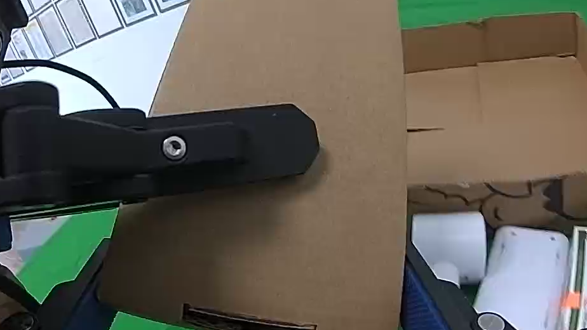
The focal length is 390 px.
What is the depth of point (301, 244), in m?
0.109
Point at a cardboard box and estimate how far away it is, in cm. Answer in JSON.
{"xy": [291, 13], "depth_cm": 15.1}
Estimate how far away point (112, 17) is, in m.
1.906
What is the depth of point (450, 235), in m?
0.257
